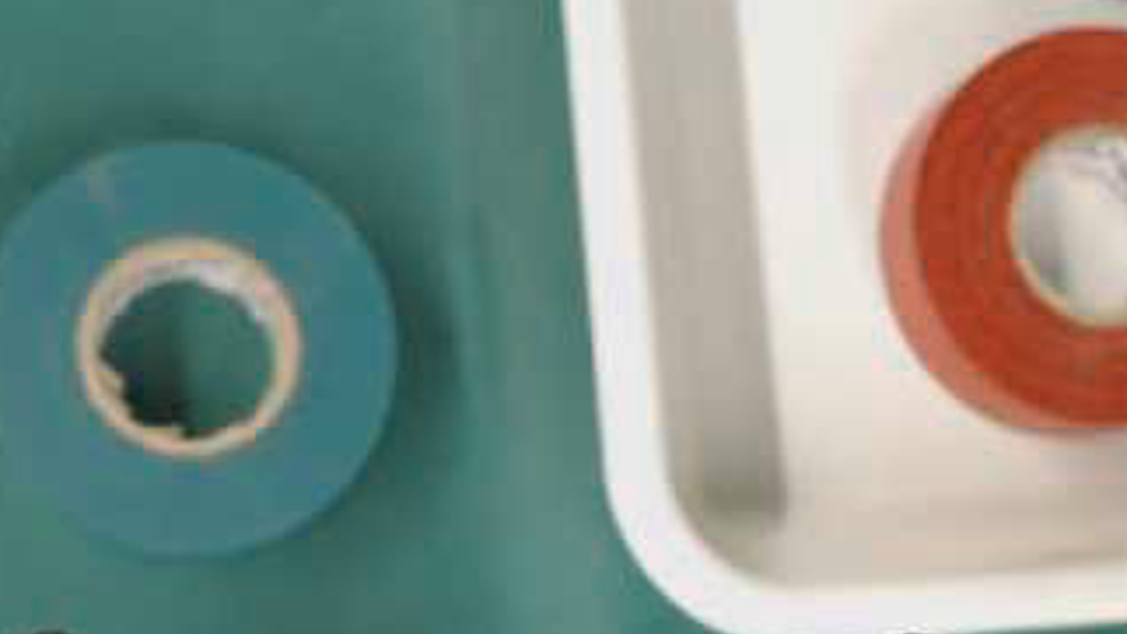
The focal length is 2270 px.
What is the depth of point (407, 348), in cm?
40.1
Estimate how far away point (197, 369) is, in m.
0.394
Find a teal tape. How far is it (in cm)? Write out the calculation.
Pixel: (229, 218)
Opposite edges: (39, 198), (336, 496)
Span in the image = sqrt((336 - 39)**2 + (496 - 198)**2) = 421 px
Real span ~ 7.0 cm
Distance from the camera = focal length * real span / span in the image = 2270 * 7.0 / 421 = 37.7 cm
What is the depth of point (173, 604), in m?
0.389
